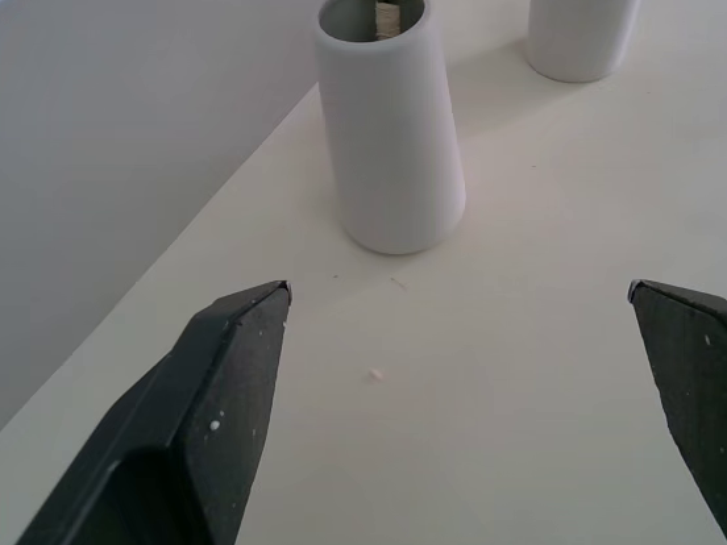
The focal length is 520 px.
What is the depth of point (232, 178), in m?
0.376
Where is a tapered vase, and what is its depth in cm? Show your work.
Location: (390, 142)
Endpoints: (325, 129), (451, 108)
Size in the image = √((451 − 325)² + (129 − 108)²) = 128 px
Actual size ≈ 6.5 cm
Depth = focal length × actual size / size in the image = 520 × 6.5 / 128 = 26.4 cm
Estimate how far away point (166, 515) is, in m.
0.061
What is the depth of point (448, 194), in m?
0.298
